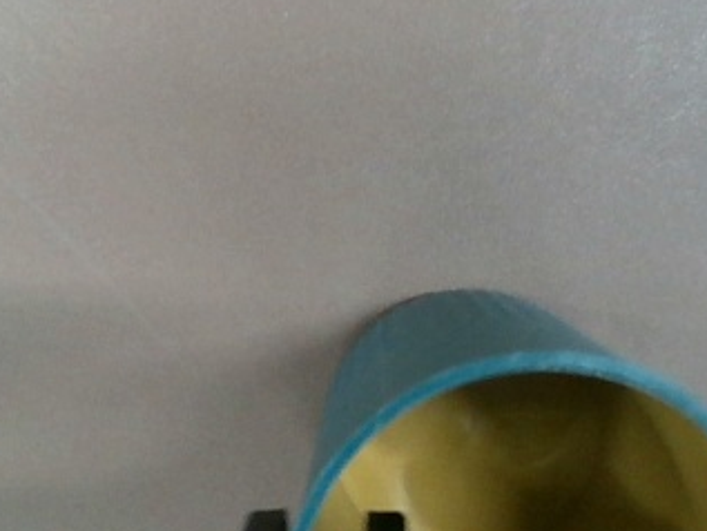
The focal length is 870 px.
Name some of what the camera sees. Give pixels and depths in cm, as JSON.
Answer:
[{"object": "cup", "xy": [534, 467], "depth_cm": 21.9}]

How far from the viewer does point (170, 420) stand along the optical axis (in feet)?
0.77

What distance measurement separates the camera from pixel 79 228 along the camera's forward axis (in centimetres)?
22.8

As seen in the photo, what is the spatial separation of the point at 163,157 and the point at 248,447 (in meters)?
0.08

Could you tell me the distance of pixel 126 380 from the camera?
0.763 feet

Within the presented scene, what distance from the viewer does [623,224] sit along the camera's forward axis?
0.23 meters

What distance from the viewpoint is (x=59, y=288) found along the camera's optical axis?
0.23m

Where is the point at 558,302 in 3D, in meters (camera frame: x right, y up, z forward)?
(0.055, -0.010, 0.228)

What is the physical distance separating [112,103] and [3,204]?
0.128ft

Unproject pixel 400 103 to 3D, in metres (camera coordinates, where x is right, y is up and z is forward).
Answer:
(0.012, 0.042, 0.223)

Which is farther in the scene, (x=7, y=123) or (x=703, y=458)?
(x=7, y=123)

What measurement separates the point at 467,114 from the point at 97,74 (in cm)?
9.6

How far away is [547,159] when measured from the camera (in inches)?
8.80

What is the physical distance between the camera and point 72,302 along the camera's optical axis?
0.756ft

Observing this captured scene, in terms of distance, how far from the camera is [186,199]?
0.23m

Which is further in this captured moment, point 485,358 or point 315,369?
point 315,369

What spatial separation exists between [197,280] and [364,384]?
7.6cm
